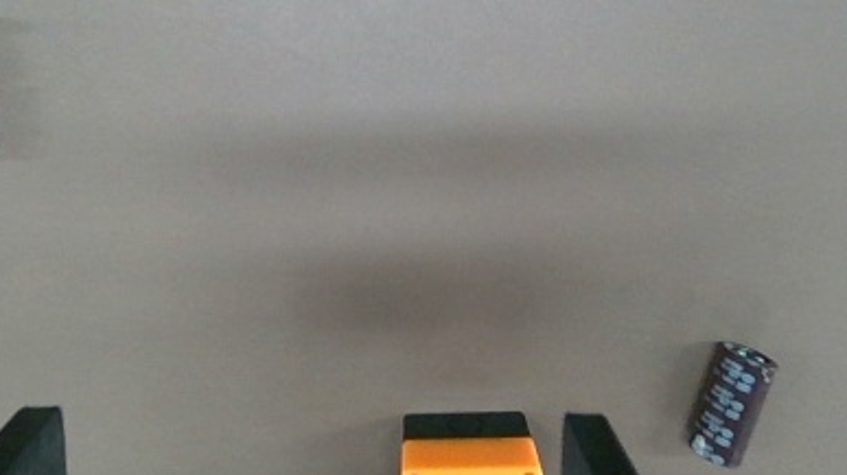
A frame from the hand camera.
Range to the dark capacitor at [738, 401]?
18.2 in
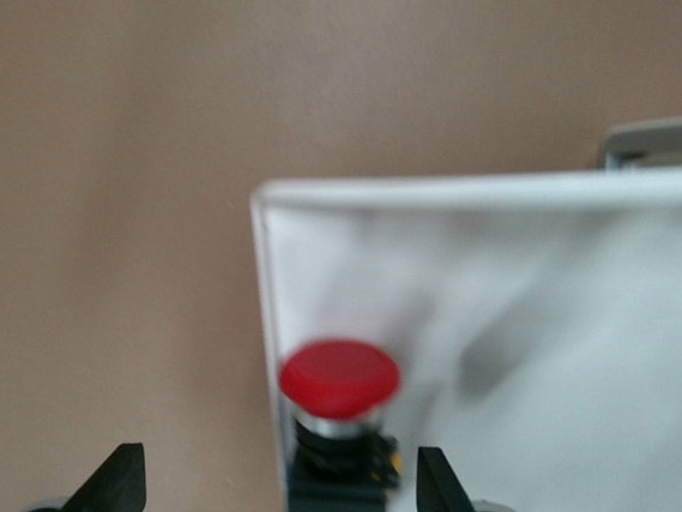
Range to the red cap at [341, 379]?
7.2 in
